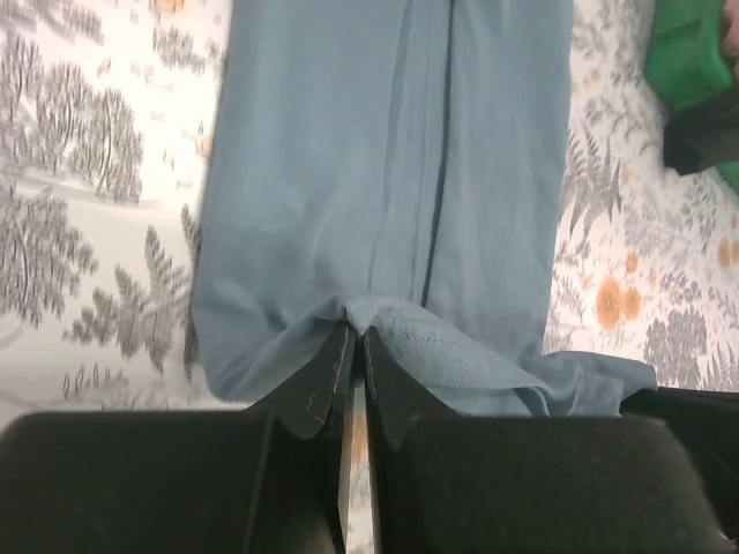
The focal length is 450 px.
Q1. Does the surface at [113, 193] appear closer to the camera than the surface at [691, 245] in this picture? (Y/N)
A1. Y

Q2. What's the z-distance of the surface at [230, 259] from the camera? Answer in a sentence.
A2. Its depth is about 20.5 cm.

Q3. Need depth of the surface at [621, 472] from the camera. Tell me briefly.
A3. 3.0 cm.

